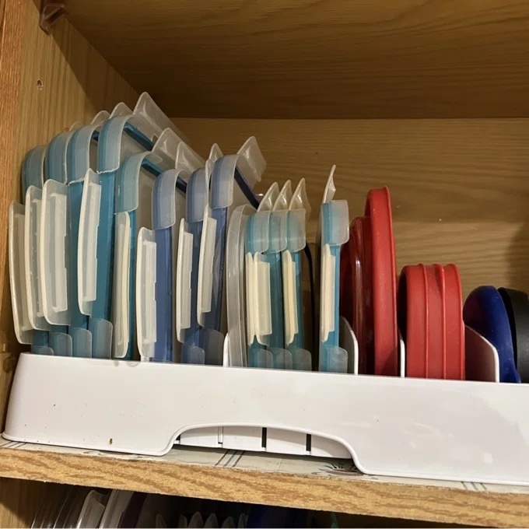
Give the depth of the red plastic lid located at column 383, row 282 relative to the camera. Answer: roughly 0.665 m
